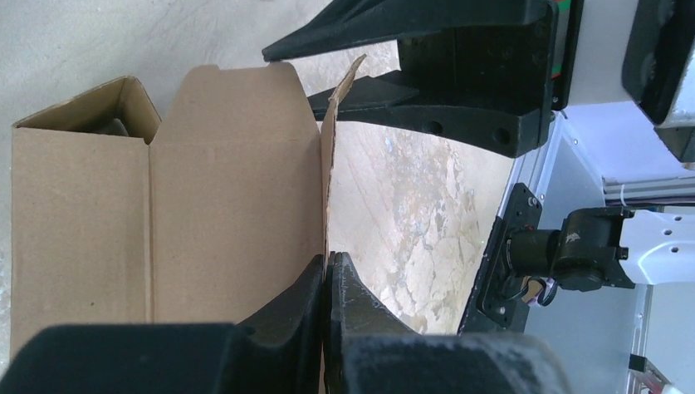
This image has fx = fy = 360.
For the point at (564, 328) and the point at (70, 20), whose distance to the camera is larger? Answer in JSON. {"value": "point at (564, 328)"}
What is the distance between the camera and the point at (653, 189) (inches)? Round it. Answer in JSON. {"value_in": 25}
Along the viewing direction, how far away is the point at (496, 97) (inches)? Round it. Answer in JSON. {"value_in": 6}
